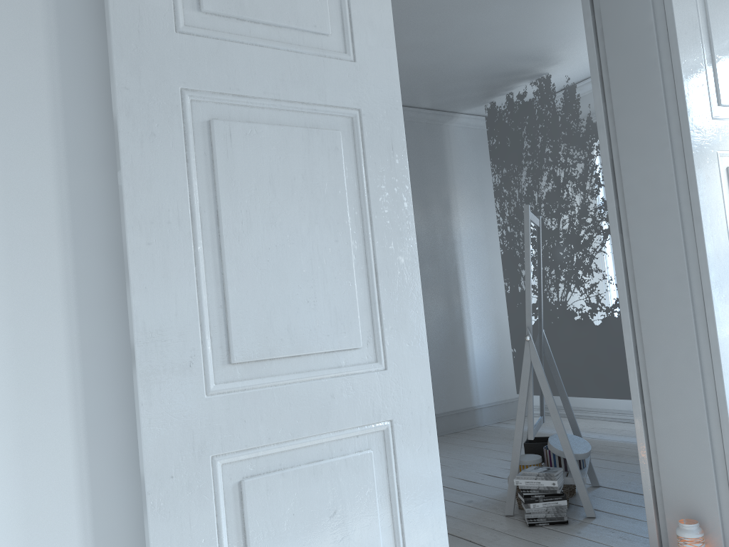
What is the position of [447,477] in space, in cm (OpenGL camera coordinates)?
(51, -119, -391)

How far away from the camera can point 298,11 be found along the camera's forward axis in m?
1.41

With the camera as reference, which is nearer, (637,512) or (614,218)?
(614,218)

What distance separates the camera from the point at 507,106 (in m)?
5.36

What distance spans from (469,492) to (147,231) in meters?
2.85

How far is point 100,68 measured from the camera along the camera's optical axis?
4.06ft

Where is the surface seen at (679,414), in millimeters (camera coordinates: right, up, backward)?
(1157, -477, -2319)

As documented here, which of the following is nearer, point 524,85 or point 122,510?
point 122,510

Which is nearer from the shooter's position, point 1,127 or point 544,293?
point 1,127

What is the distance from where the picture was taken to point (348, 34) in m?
1.47

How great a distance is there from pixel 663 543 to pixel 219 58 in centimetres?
233

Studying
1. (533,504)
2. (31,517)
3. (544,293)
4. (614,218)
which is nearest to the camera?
(31,517)

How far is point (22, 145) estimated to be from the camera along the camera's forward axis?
3.77ft

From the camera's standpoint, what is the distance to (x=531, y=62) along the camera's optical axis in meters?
4.71

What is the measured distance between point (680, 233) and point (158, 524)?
1997mm

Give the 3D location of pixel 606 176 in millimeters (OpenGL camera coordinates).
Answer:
(970, 435, -2525)

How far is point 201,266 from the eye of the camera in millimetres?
1229

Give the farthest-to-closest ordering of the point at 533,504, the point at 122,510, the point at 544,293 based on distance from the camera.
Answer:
1. the point at 544,293
2. the point at 533,504
3. the point at 122,510

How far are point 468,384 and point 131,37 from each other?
478 centimetres

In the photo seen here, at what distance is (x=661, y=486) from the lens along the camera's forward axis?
2393mm

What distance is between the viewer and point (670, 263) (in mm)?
2316

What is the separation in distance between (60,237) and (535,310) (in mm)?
2601

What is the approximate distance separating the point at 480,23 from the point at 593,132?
1.27m
